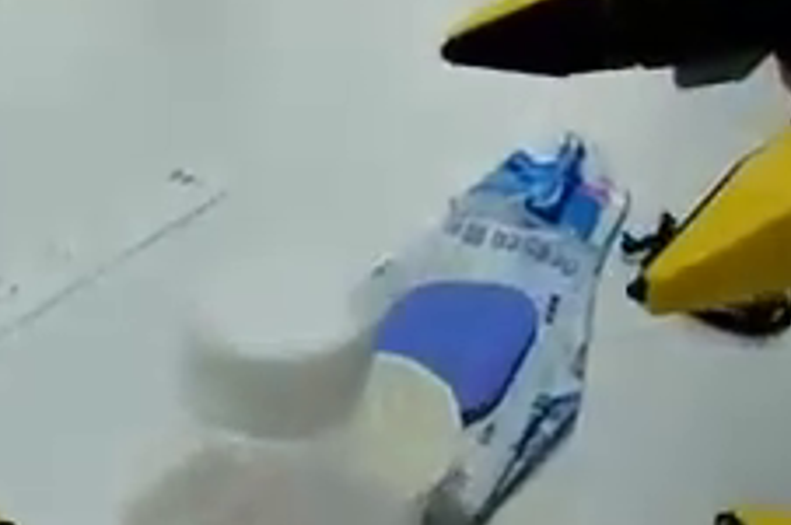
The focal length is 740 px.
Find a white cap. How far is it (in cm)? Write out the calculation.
Location: (278, 330)
Endpoints: (186, 339), (371, 358)
Apparent size = √((371 − 186)² + (358 − 339)²) = 186 px
True size ≈ 2.9 cm
Distance = focal length × true size ÷ apparent size = 740 × 2.9 ÷ 186 = 11.5 cm
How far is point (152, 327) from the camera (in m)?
0.367
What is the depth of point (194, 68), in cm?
70.1
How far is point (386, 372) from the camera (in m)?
0.245
